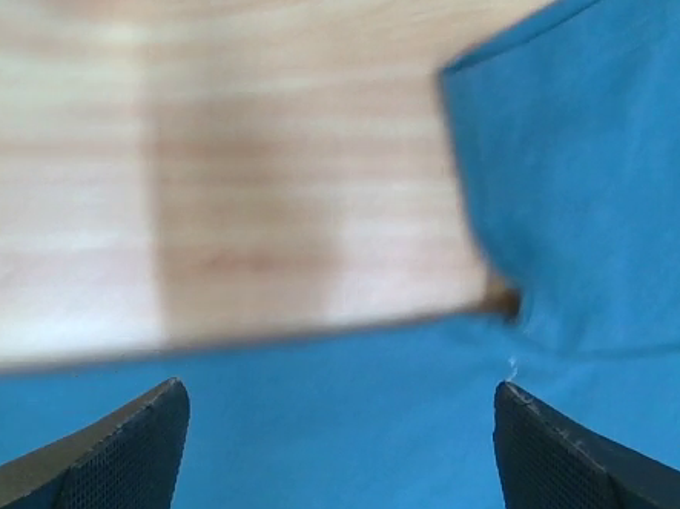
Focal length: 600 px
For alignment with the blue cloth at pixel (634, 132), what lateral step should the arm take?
right 11.2 cm
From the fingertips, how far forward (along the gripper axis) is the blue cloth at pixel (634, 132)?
12.1 cm
